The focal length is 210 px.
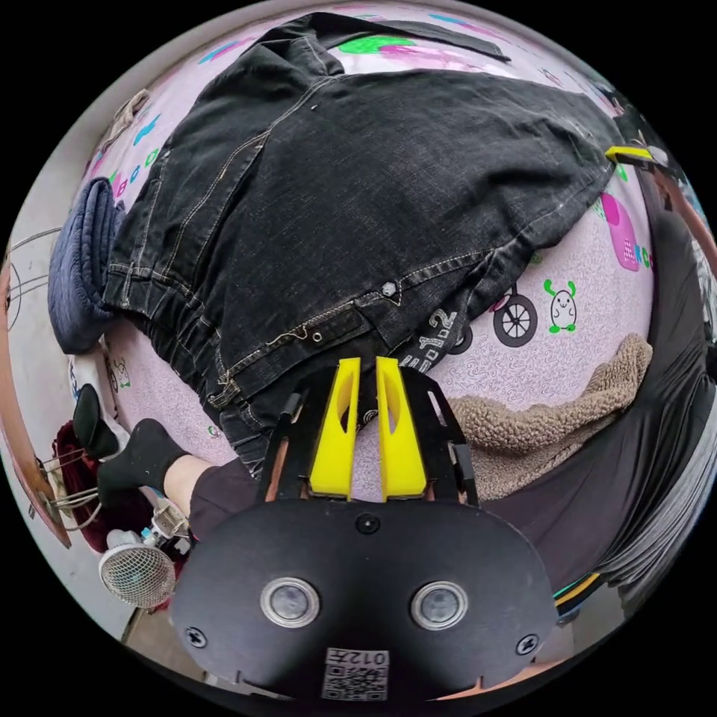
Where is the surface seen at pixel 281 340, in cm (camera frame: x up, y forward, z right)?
(1.7, 14.4, -5.9)

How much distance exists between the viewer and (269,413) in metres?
0.147

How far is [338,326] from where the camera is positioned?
0.482ft

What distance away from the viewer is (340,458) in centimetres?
7.0

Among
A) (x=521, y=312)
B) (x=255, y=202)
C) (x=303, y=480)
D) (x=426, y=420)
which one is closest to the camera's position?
(x=303, y=480)

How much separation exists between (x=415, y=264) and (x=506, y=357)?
0.368ft

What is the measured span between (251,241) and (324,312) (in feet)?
0.250

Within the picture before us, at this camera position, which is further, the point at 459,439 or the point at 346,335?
the point at 346,335

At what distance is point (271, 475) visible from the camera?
63 mm

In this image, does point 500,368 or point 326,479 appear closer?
point 326,479

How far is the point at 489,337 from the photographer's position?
15.6cm

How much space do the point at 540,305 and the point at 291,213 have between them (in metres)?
0.220

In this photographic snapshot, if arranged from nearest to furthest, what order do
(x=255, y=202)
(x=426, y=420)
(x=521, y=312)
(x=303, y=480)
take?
(x=303, y=480) < (x=426, y=420) < (x=255, y=202) < (x=521, y=312)

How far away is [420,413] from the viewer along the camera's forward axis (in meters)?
0.087

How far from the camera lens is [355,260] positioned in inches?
5.43

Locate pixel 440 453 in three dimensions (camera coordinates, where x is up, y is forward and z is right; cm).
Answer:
(-3.3, 7.1, 2.8)

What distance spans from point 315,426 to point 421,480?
0.045 metres

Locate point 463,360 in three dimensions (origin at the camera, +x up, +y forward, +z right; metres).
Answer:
(0.003, 0.162, 0.082)

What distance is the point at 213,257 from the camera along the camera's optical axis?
0.140 m

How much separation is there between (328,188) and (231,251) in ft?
0.307

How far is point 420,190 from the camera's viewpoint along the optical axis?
0.121 meters

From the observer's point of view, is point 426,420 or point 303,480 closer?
point 303,480

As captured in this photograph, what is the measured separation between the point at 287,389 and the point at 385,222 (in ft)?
0.465
